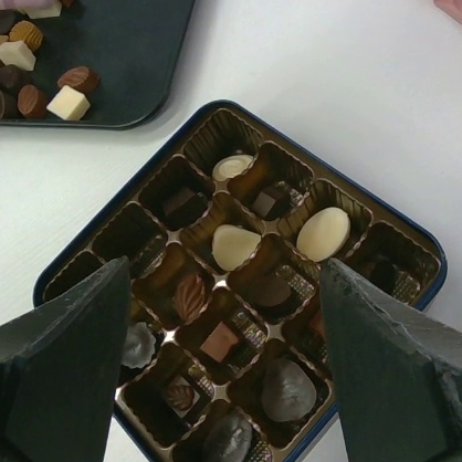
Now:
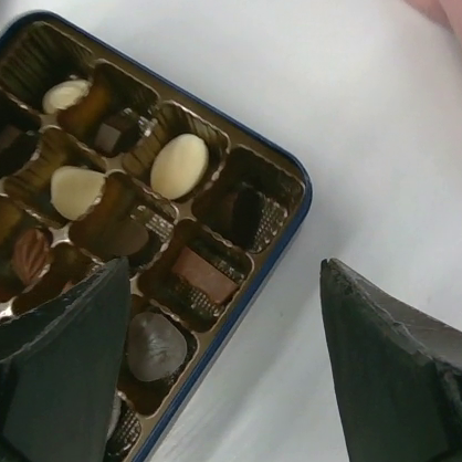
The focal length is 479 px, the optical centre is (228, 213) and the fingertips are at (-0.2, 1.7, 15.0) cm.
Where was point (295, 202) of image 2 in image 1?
[430, 277]
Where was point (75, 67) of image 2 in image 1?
[242, 144]
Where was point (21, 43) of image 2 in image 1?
[205, 124]
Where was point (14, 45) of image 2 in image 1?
[200, 125]
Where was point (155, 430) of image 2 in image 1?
[286, 460]
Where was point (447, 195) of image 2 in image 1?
out of view
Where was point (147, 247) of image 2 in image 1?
[289, 300]
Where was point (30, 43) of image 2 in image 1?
[211, 124]
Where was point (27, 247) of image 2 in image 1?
[187, 288]
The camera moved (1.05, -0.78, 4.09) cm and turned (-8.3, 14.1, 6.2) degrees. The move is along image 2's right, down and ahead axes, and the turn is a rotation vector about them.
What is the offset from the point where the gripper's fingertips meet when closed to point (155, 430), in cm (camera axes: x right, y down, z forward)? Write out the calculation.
Same point in image 1: (286, 460)
Lens distortion: small
Without the rotation = (286, 460) rotated by (8.3, -14.1, -6.2) degrees = (189, 376)
Parallax in y = 376 - 430 = -54 px
Pixels from centre = 376 - 213 = 163 px
Depth = (focal length * move down - pixels from centre * move ahead) / parallax = (479 * (-0.78) - 163 * 4.09) / (-54) = (-373.62 - 666.67) / (-54) = -1040.29 / (-54) = 19.3 cm
Right of the camera = (x - centre x) * depth / focal length = (155 - 228) * 19.3 / 479 = -2.9 cm
Down from the camera = (y - centre y) * depth / focal length = (430 - 213) * 19.3 / 479 = 8.7 cm
From the fingertips = (right, down, depth) - fingertips = (-2.9, 8.7, 19.3) - (-0.2, 1.7, 15.0) = (-2.7, 7.0, 4.3) cm
Between the fingers? no
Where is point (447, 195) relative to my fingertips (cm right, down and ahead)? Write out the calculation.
Same point in image 1: out of view, so can't triangulate
Depth by eye ~ 26.9 cm
Right of the camera = (x - centre x) * depth / focal length = (447 - 228) * 26.9 / 479 = 12.3 cm
Down from the camera = (y - centre y) * depth / focal length = (195 - 213) * 26.9 / 479 = -1.0 cm
From the fingertips = (right, down, depth) - fingertips = (12.3, -1.0, 26.9) - (-0.2, 1.7, 15.0) = (12.5, -2.7, 11.9) cm
Between the fingers? no
